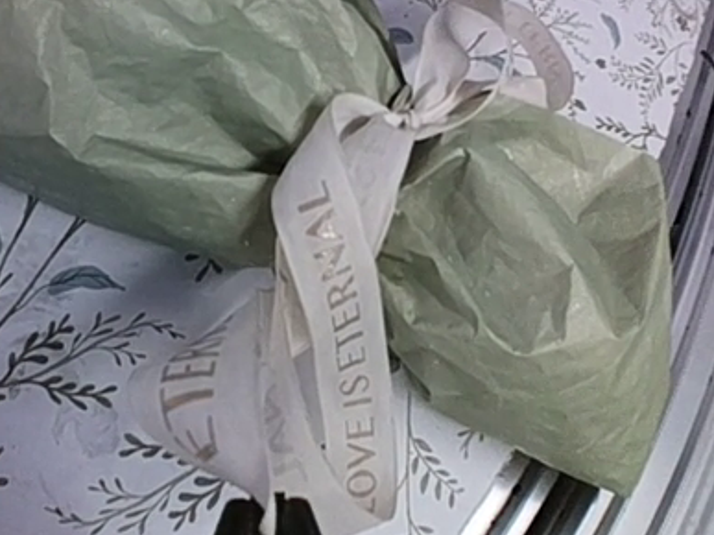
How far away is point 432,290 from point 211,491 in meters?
0.10

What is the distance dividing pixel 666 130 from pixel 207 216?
0.29 m

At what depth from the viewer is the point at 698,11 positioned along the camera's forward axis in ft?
1.36

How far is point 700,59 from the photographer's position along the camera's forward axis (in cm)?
39.7

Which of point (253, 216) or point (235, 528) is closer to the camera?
point (235, 528)

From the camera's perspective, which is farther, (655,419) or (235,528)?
(655,419)

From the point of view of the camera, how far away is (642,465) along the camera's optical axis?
0.24 meters

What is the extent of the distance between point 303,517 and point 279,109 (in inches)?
4.83

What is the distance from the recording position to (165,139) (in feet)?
0.55

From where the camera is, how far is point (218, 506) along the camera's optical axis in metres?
0.20

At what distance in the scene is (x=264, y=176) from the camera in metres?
0.18

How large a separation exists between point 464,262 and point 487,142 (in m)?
0.04

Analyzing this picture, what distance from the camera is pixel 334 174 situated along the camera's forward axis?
0.17 metres

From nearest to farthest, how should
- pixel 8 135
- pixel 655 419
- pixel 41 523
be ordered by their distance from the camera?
pixel 8 135
pixel 41 523
pixel 655 419

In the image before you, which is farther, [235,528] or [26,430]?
[26,430]

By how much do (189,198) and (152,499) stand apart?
10.2 cm

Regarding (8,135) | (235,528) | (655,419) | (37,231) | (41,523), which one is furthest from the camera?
(655,419)

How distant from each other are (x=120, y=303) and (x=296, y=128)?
0.293ft

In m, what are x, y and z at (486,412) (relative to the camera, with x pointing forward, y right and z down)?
(0.210, 0.045, 0.050)

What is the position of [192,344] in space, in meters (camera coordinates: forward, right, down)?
(0.214, -0.057, 0.027)

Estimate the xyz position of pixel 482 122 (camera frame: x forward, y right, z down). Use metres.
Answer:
(0.212, 0.044, -0.049)

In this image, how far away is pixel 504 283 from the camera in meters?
0.19

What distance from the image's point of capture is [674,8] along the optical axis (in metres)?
0.40
